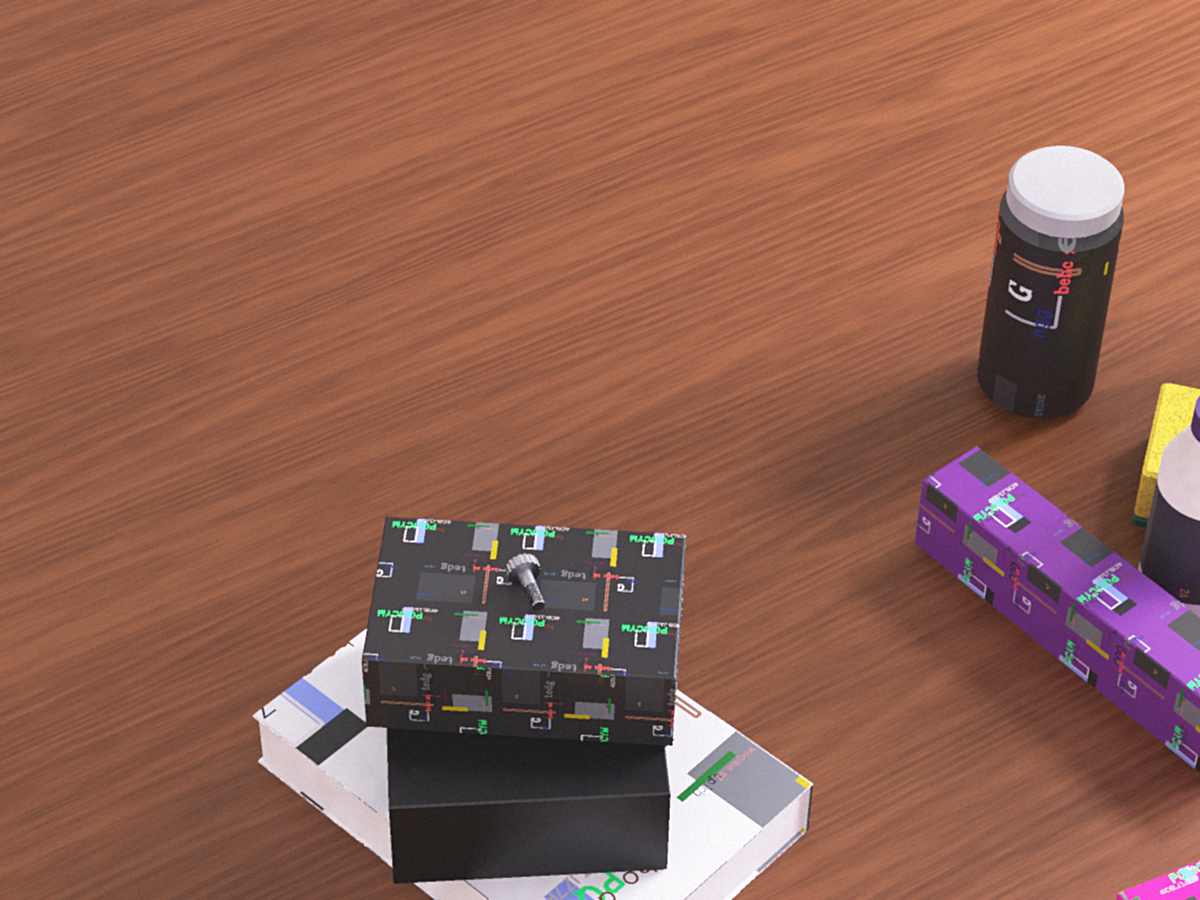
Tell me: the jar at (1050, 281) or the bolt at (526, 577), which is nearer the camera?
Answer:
The bolt
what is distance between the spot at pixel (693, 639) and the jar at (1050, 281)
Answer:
0.8 ft
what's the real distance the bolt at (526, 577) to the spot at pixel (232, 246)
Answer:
1.4 ft
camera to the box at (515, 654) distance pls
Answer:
4.0 ft
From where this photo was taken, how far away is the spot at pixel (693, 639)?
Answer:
4.6 ft
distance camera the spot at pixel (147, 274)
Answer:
5.2 ft
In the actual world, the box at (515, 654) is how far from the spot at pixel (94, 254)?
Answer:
1.6 ft
